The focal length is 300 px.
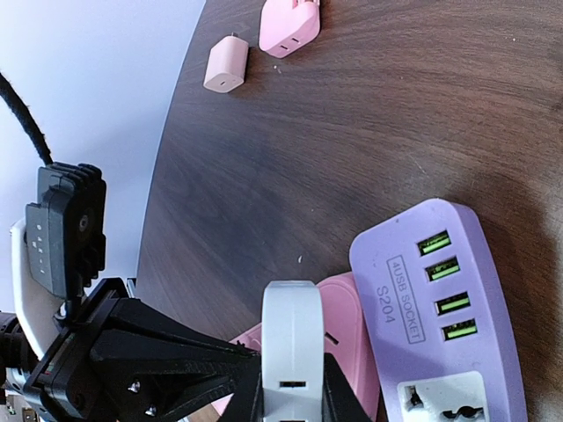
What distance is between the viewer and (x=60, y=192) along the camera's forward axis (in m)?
0.086

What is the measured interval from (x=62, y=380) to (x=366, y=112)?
0.640 ft

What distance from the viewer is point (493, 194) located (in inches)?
4.01

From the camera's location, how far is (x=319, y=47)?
18.7cm

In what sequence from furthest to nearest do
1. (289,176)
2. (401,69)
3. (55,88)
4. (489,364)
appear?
(55,88), (289,176), (401,69), (489,364)

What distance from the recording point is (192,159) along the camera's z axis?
0.330 meters

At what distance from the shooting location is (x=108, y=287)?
15.9 centimetres

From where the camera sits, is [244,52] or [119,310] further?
[244,52]

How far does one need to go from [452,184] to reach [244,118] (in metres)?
0.185

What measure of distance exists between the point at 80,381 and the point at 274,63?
247 mm

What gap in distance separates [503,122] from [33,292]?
220mm

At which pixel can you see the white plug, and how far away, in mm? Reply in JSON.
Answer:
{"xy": [292, 344], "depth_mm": 73}

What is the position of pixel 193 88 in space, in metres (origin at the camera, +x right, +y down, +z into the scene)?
(-0.122, -0.160, 0.361)

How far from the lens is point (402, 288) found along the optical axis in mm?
100

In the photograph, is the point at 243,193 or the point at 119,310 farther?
the point at 243,193

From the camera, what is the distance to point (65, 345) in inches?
4.07

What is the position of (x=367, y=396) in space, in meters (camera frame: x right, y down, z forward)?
(0.036, 0.083, 0.111)

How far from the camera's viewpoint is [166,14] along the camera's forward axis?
39.4cm
